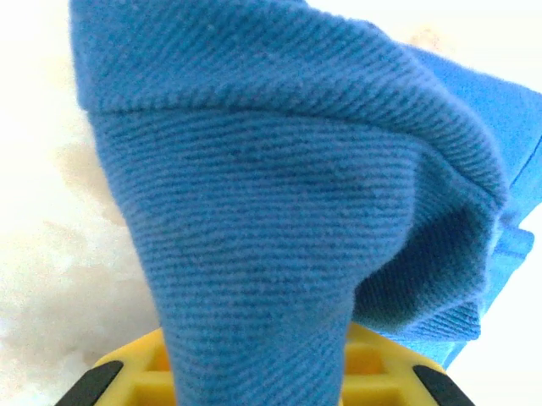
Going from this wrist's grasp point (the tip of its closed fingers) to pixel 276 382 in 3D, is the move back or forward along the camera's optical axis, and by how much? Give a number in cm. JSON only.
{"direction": "back", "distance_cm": 4.1}

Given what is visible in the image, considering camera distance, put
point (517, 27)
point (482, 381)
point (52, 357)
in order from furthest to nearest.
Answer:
point (482, 381) → point (517, 27) → point (52, 357)

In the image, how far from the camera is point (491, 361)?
1.219 ft

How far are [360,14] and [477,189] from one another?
108mm

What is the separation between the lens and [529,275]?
0.345 m

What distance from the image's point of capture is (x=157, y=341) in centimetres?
7.3

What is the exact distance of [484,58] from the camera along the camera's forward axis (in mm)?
194

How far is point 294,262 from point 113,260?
0.305ft

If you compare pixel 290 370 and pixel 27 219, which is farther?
pixel 27 219

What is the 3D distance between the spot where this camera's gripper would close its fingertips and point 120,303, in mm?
67

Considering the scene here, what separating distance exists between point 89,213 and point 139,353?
64mm

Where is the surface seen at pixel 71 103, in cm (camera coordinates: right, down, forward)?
(-5.9, -3.1, 10.1)

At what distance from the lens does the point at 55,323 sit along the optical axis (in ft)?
0.390

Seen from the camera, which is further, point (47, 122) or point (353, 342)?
point (47, 122)

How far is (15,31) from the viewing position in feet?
0.293

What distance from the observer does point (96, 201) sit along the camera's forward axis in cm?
11.3

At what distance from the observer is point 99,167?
0.110 meters

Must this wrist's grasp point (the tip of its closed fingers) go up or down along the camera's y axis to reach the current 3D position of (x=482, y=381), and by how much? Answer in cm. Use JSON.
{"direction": "down", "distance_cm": 16.5}

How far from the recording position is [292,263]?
0.172ft

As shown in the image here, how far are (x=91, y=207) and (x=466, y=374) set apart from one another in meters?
0.395

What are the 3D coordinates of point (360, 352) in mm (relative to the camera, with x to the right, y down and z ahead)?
(20, 30, 68)

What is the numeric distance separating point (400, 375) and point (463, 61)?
18.9cm

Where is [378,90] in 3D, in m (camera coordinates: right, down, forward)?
(0.018, -0.018, 0.053)

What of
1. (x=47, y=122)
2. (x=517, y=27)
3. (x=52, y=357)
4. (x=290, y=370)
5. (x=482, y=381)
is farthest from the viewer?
(x=482, y=381)

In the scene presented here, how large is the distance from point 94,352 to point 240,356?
0.107 meters

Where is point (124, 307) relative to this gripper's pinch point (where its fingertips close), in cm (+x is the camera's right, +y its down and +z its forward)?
(-5.6, 0.6, 3.6)

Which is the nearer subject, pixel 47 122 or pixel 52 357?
pixel 47 122
